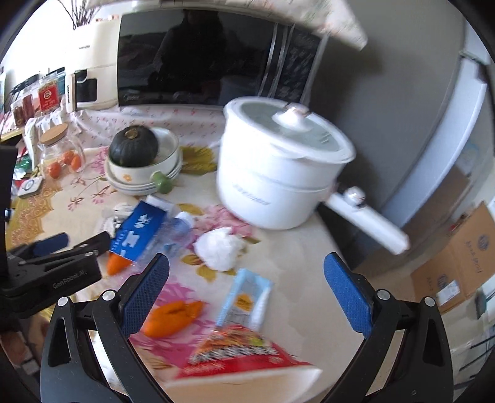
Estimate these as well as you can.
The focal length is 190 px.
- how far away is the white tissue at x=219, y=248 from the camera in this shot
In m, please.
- about 0.266 meters
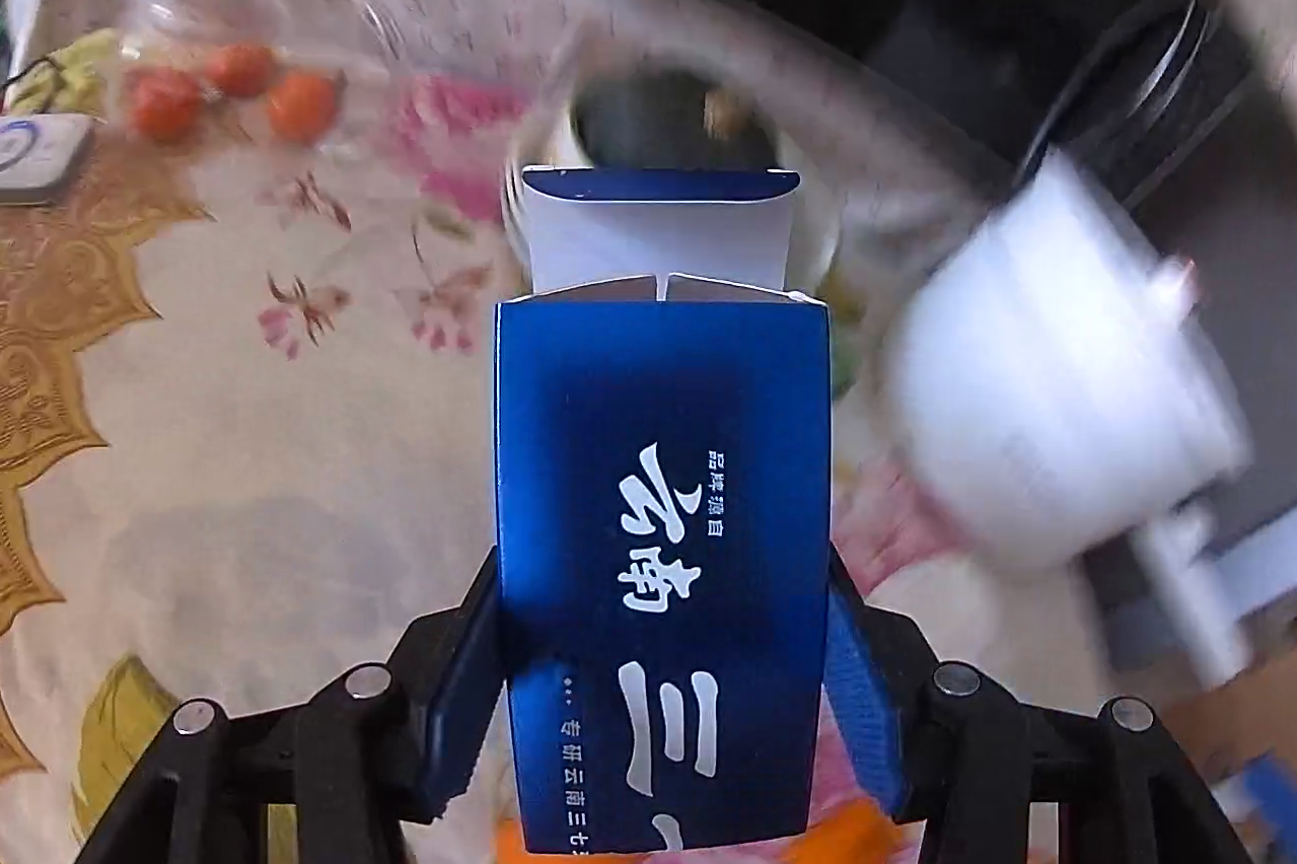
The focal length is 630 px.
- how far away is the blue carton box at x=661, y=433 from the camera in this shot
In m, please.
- about 0.099 meters
